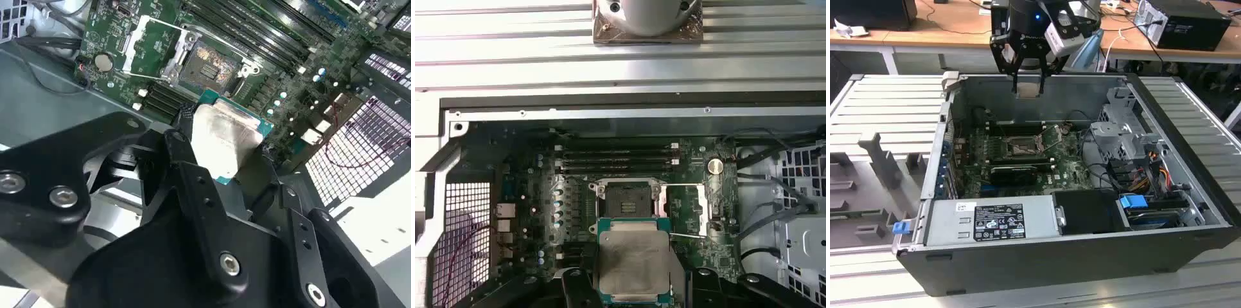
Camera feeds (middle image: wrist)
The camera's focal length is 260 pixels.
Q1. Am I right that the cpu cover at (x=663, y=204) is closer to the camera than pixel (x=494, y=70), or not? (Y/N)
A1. Y

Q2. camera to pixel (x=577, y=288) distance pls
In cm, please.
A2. about 10.0 cm

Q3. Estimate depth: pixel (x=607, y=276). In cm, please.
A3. about 15.4 cm

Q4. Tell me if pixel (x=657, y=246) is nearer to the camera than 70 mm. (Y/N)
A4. N

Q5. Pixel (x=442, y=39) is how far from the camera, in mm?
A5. about 376 mm

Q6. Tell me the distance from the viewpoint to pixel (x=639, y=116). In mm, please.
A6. about 190 mm

